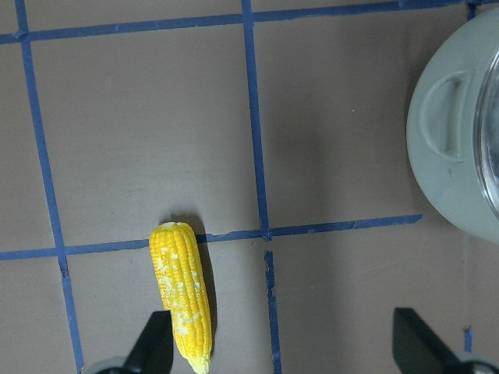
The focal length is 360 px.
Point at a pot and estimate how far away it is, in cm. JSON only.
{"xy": [452, 156], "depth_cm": 28.7}
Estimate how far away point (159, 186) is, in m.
0.41
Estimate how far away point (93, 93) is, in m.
0.39
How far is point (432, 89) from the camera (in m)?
0.28
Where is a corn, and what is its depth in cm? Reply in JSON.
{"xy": [181, 292], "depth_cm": 37.9}
